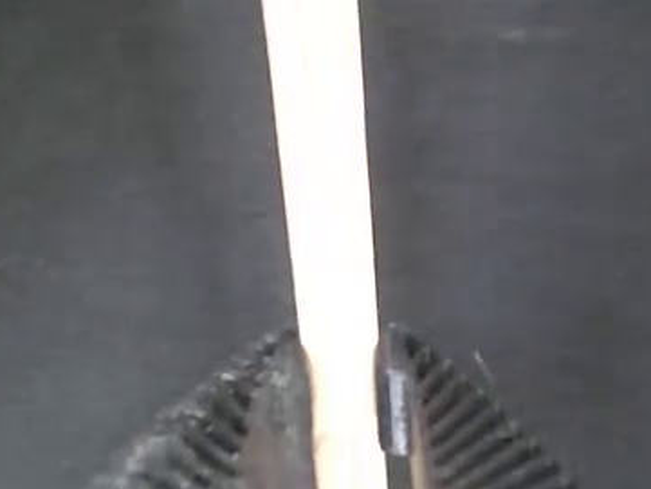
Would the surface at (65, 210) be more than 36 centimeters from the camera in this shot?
no

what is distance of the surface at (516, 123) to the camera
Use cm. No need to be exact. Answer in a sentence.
I'd say 16 centimeters.

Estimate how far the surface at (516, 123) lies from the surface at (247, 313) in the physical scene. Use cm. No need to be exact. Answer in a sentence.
That's roughly 7 centimeters.

